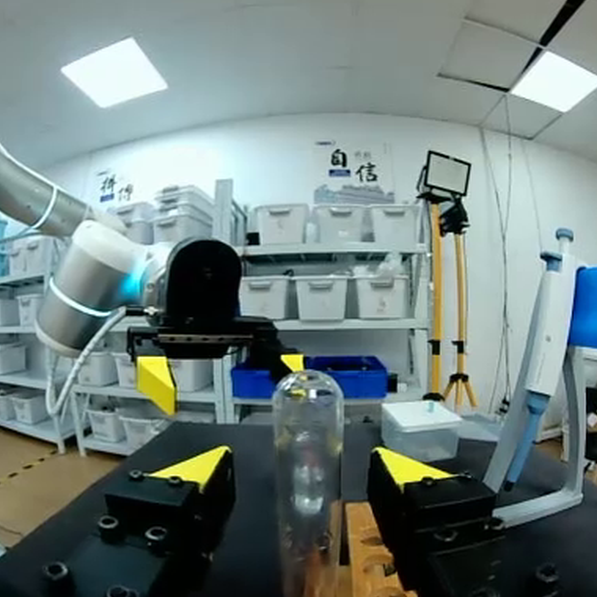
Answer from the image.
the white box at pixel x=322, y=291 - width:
0.25 m
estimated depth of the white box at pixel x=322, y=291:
1.70 m
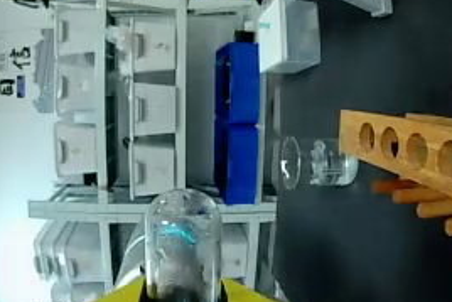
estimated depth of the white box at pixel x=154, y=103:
1.75 m
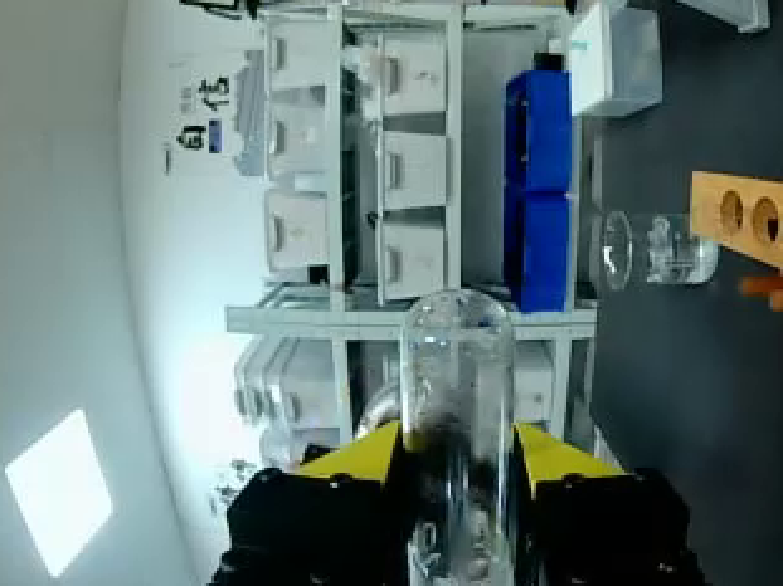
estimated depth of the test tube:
0.11 m
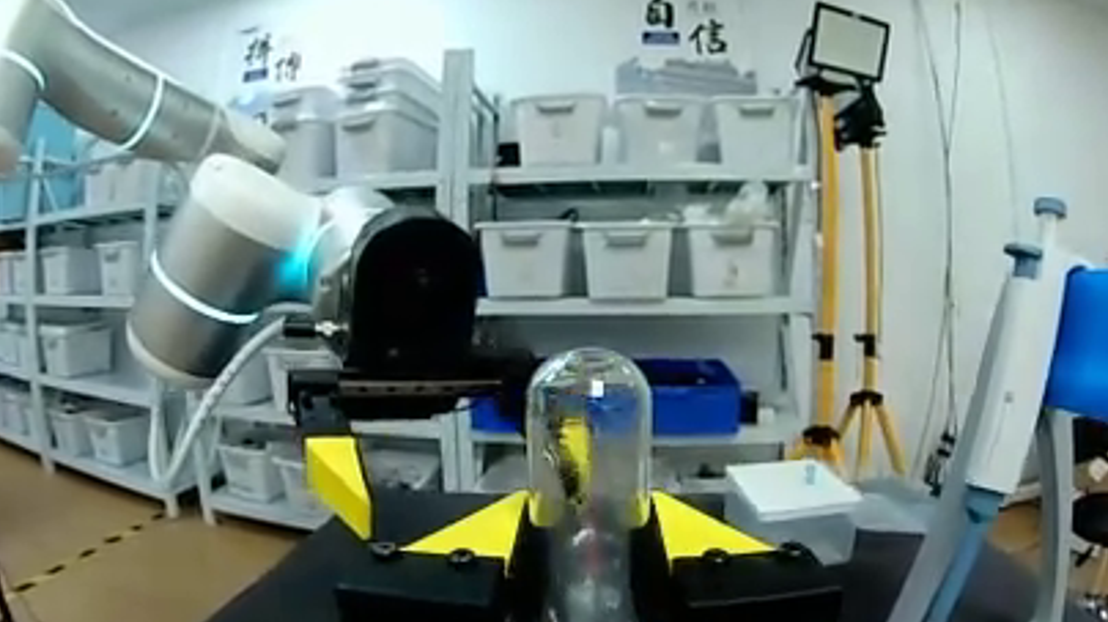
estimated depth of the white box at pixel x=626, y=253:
1.71 m
